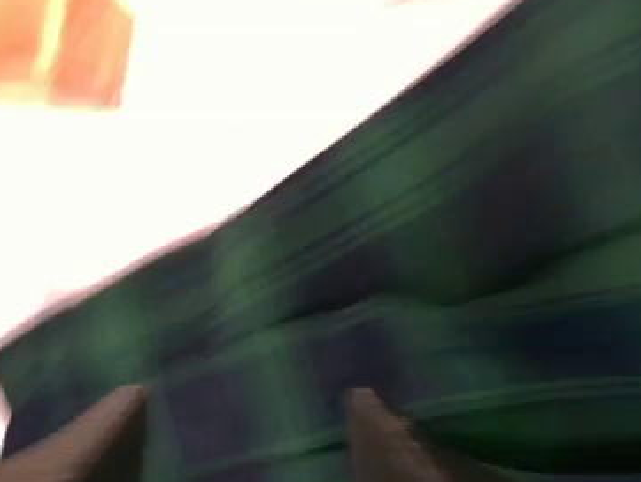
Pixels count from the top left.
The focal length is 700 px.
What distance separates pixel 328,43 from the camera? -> Somewhere near 0.339 m.
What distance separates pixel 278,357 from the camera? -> Somewhere near 0.317 m.
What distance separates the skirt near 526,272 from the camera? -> Somewhere near 0.261 m.
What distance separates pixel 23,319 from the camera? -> Somewhere near 0.415 m.
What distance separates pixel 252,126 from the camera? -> Somewhere near 0.357 m.
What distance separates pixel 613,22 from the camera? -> Somewhere near 0.252 m.
